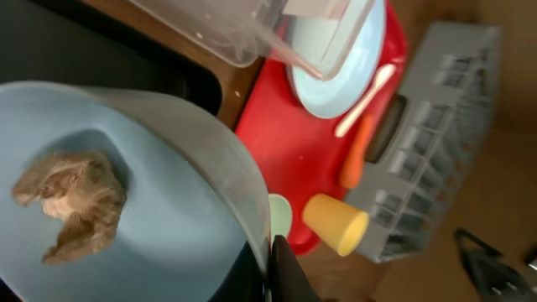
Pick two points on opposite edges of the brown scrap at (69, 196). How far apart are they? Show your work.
True size ≈ 4.7 cm
Edges: (50, 153), (95, 252)
Size in the image = √((95 − 50)² + (252 − 153)²) = 109 px
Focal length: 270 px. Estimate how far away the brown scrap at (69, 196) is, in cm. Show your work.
Depth = focal length × true size / size in the image = 270 × 4.7 / 109 = 11.6 cm
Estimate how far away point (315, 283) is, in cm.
60.5
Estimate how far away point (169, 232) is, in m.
0.138
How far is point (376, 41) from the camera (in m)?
0.384
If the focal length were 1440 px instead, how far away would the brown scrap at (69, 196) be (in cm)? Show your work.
Depth = focal length × true size / size in the image = 1440 × 4.7 / 109 = 62.1 cm
